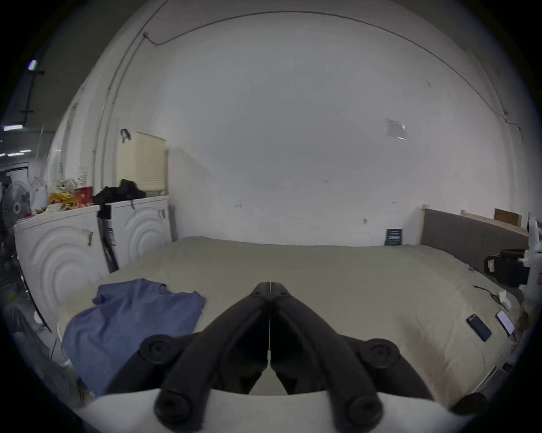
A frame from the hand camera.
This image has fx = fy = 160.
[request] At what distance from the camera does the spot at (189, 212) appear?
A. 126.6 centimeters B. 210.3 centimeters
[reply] A.
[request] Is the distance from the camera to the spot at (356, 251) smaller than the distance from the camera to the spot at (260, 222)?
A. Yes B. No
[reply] A.
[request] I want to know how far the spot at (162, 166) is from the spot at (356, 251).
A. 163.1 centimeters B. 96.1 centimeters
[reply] A.
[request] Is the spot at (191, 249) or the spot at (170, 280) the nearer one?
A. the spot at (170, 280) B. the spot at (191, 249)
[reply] A.
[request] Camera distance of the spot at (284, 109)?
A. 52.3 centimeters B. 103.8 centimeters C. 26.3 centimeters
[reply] B.
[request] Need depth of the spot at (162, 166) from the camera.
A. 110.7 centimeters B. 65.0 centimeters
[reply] A.
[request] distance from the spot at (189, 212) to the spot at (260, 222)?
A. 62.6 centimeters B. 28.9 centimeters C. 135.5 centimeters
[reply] A.
